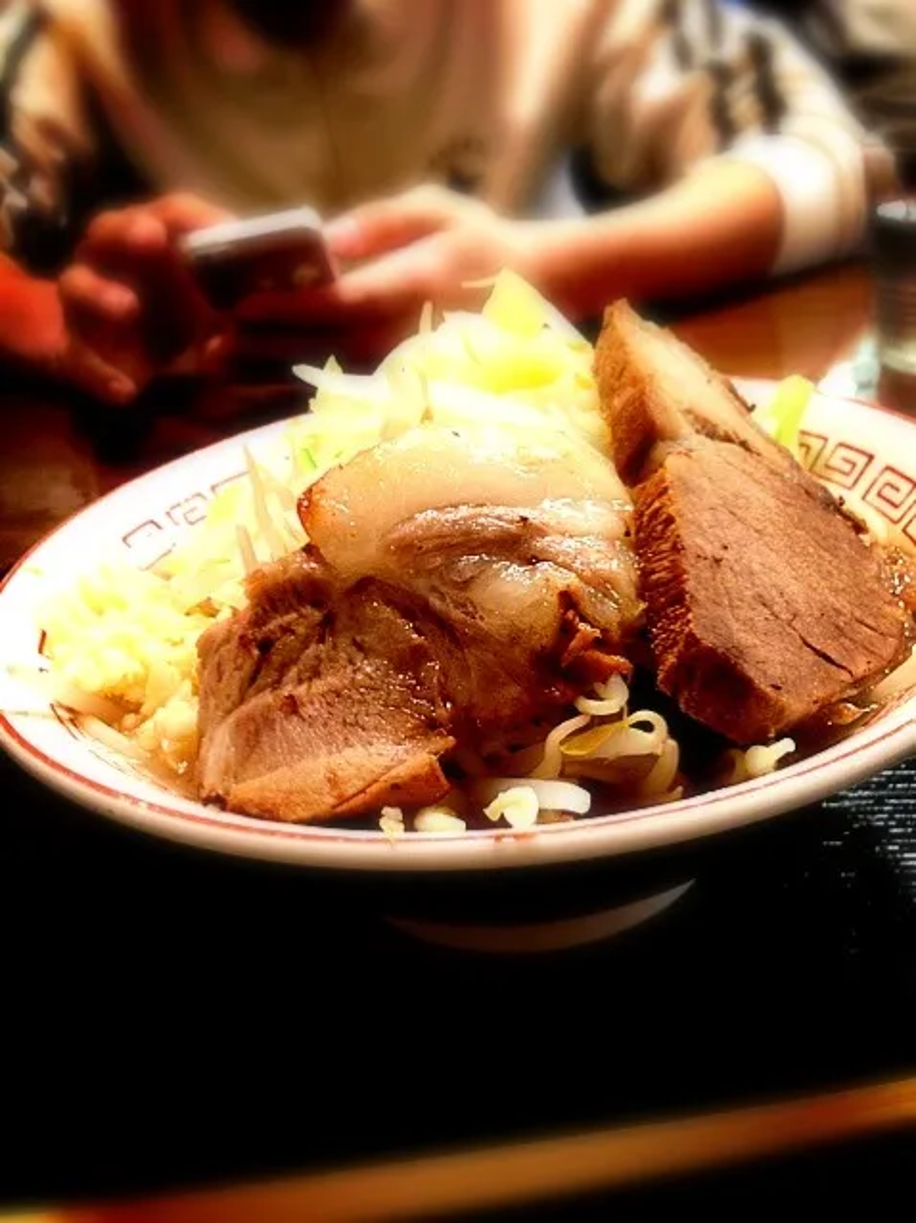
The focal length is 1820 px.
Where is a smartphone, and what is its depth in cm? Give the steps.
Position in the image: (259, 255)
Endpoints: (190, 265), (326, 246)
Apparent size = sqrt((326 - 190)^2 + (265 - 246)^2) = 137 px
Physical size ≈ 7.0 cm
Depth = focal length * physical size / apparent size = 1820 * 7.0 / 137 = 93.0 cm
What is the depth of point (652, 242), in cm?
107.9
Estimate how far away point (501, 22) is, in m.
1.34
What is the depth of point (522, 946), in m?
0.58
